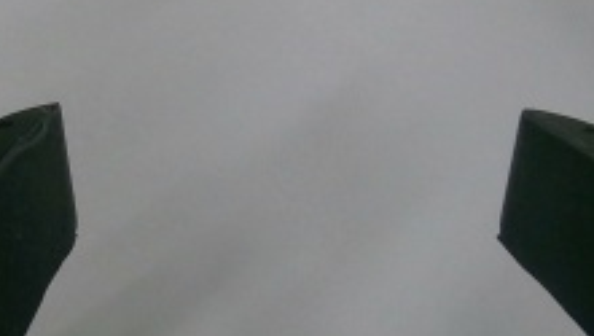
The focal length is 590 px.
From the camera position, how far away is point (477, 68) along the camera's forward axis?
0.191 metres

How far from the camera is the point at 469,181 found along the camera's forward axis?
0.577 feet

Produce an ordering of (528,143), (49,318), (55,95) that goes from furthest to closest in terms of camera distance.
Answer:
(55,95) > (49,318) > (528,143)

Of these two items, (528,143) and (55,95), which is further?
(55,95)

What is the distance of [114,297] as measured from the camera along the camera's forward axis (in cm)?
14.6

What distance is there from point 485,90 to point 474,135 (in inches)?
0.68

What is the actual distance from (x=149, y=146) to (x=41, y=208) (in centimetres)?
7.3

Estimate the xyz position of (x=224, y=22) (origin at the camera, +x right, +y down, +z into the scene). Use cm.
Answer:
(-2.3, -4.6, 18.1)

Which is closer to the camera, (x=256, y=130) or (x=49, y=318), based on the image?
(x=49, y=318)

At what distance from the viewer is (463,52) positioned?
19.3cm

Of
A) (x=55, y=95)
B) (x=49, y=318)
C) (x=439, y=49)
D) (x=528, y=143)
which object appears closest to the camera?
(x=528, y=143)

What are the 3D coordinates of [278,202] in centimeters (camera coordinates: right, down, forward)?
(-0.6, 1.0, 16.3)

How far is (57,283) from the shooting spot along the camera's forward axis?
144 mm

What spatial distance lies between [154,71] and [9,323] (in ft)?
0.340

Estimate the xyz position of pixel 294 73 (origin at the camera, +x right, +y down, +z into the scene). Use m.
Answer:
(-0.001, -0.029, 0.179)

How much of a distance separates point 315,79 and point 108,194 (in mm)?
71

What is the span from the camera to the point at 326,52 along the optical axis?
18.3cm

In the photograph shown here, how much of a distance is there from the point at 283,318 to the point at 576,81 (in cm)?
12.4

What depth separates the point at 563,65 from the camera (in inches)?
7.78

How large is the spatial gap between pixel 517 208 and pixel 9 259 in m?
0.084

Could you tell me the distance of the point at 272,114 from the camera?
0.172 metres

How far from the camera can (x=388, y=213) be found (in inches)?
6.60

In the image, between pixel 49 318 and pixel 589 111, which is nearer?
pixel 49 318
